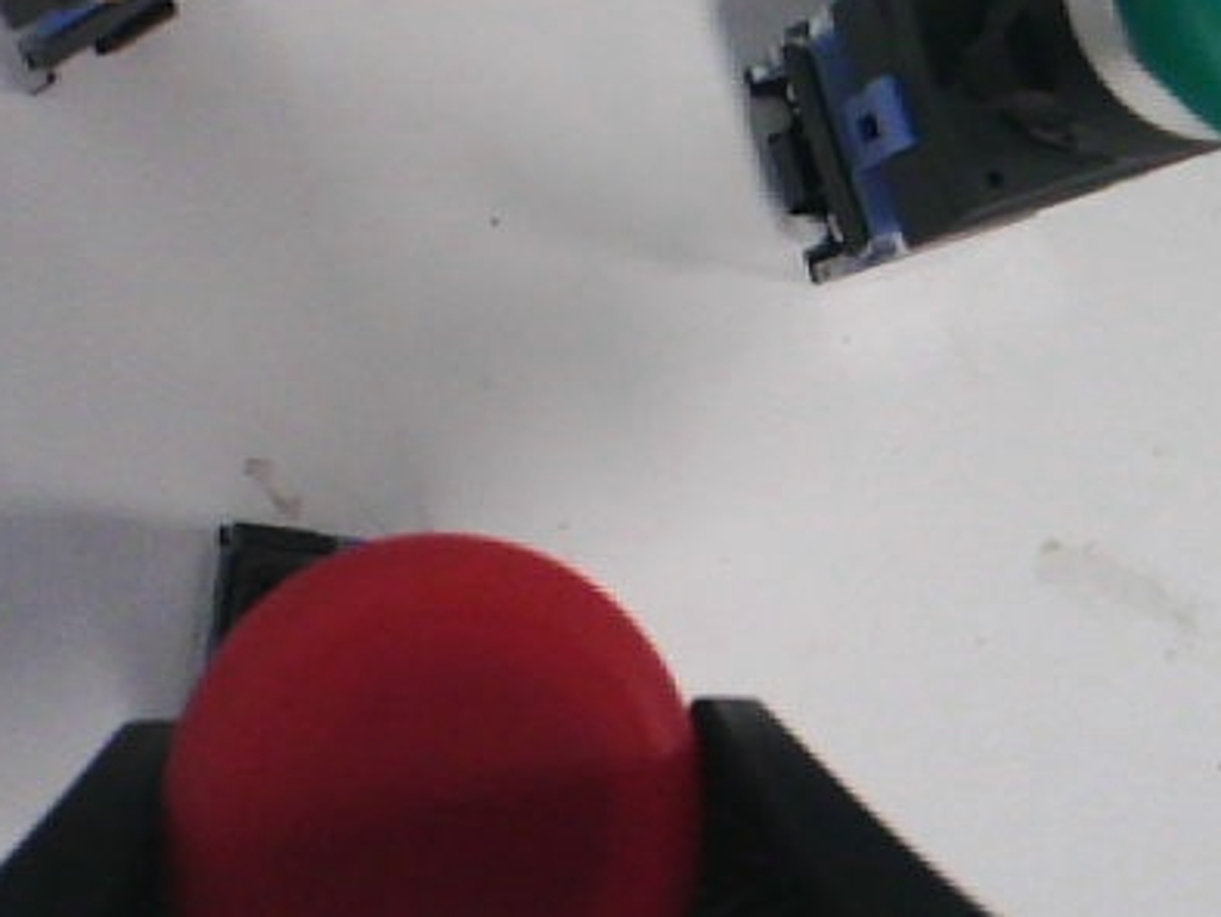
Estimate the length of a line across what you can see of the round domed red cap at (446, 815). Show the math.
Actual span ≈ 3.6 cm
Edges: (173, 841), (697, 793)
Span in the image = √((697 − 173)² + (841 − 793)²) = 526 px
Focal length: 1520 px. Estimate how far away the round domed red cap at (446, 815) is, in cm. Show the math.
Distance from the camera = focal length × actual span ÷ span in the image = 1520 × 3.6 ÷ 526 = 10.4 cm
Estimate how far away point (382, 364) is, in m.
0.19
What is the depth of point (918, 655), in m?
0.20
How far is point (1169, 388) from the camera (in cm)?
21.2
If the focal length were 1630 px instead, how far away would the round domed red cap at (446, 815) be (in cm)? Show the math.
Distance from the camera = focal length × actual span ÷ span in the image = 1630 × 3.6 ÷ 526 = 11.2 cm
